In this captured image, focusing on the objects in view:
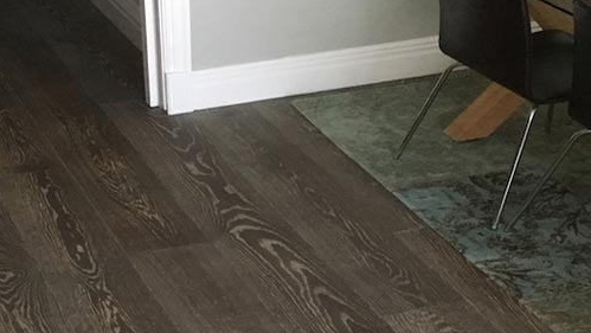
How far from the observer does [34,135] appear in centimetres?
330

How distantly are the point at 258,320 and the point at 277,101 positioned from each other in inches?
50.8

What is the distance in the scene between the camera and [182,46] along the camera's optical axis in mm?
3399

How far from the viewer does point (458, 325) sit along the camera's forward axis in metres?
2.46

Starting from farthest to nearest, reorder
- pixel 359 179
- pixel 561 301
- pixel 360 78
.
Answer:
pixel 360 78, pixel 359 179, pixel 561 301

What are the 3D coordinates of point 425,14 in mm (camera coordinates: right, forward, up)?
(473, 3711, 556)

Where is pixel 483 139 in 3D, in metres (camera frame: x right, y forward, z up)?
(0.62, 3.34, 0.09)

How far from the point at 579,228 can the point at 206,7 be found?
1416 mm

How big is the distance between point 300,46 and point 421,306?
1347 millimetres

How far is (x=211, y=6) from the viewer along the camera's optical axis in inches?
133

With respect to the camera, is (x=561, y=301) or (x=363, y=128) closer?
(x=561, y=301)

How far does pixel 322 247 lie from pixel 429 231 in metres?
0.32

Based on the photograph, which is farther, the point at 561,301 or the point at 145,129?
the point at 145,129

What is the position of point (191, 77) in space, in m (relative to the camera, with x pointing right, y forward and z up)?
(-0.37, 3.46, 0.31)

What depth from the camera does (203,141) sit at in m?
3.30

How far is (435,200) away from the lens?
2985 mm

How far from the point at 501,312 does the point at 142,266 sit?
947 mm

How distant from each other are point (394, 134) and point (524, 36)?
0.78 m

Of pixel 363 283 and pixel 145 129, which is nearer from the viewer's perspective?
pixel 363 283

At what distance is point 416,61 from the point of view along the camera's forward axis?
12.3 ft

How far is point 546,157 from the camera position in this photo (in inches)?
128

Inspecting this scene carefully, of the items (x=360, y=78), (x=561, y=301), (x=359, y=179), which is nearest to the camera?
(x=561, y=301)

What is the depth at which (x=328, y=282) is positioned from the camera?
2600mm
